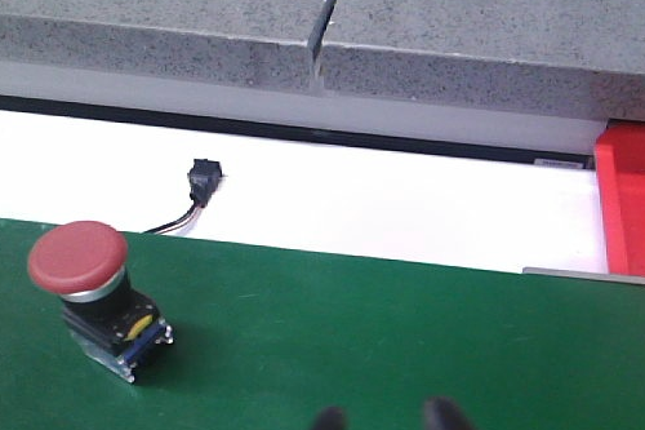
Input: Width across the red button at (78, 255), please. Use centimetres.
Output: 3.7
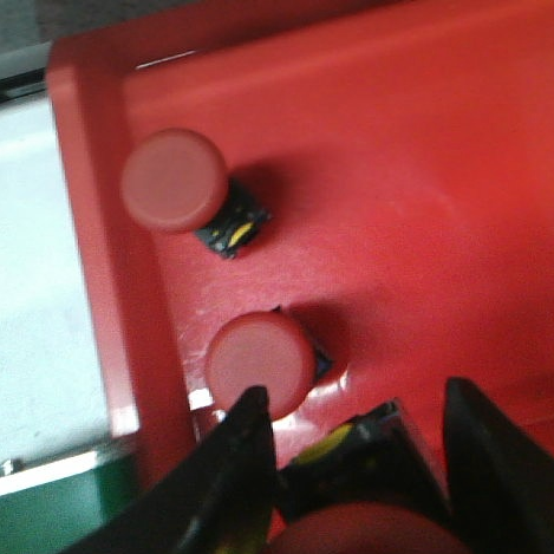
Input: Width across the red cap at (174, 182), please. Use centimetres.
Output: 3.7
